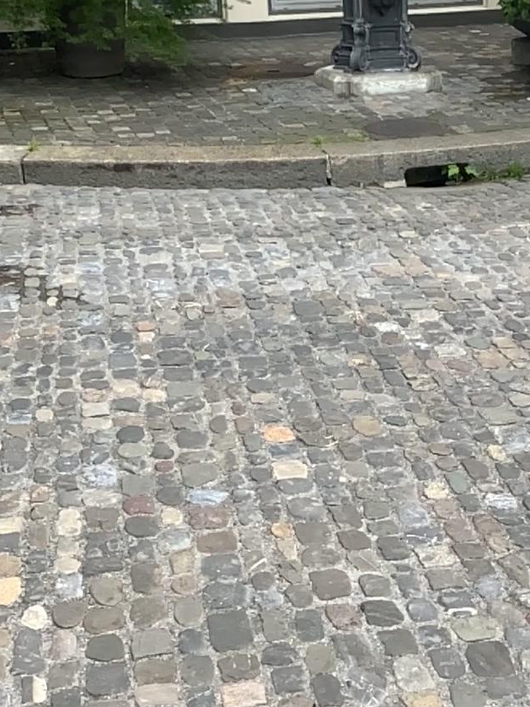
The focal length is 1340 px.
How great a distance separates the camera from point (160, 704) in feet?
8.60

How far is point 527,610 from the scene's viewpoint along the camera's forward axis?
2893 mm

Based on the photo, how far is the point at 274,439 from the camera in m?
3.82

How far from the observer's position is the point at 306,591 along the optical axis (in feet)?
9.92

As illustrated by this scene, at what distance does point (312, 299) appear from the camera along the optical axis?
5002 millimetres

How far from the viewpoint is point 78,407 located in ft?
13.3
